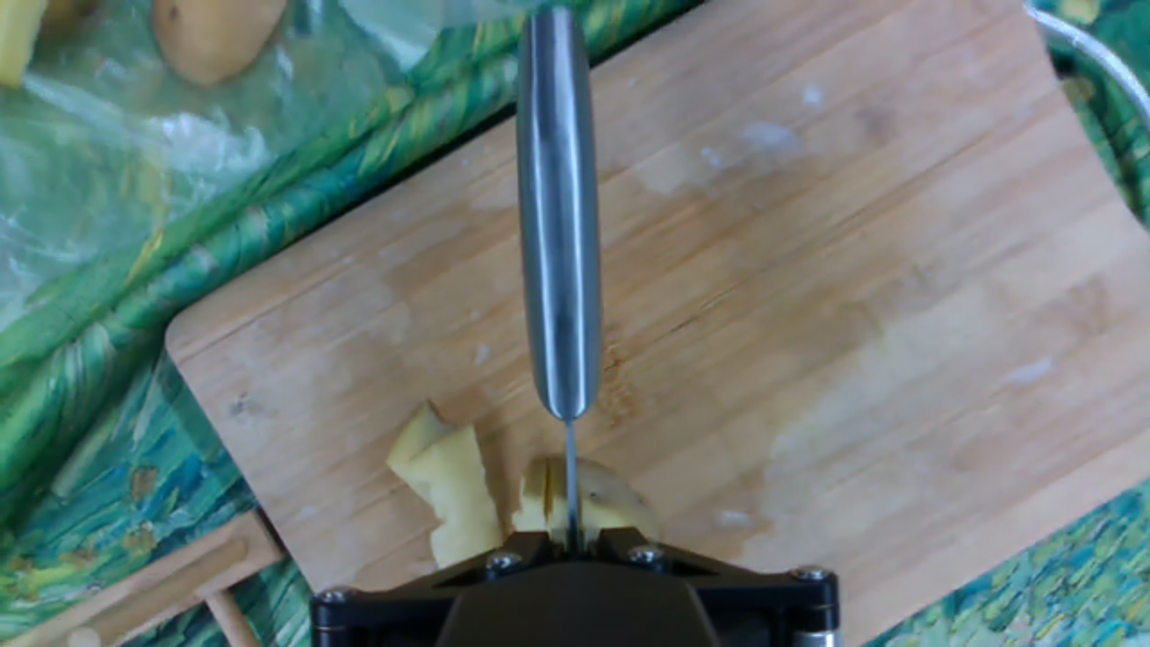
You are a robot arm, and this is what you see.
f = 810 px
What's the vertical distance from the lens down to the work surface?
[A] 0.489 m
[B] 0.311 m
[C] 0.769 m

B

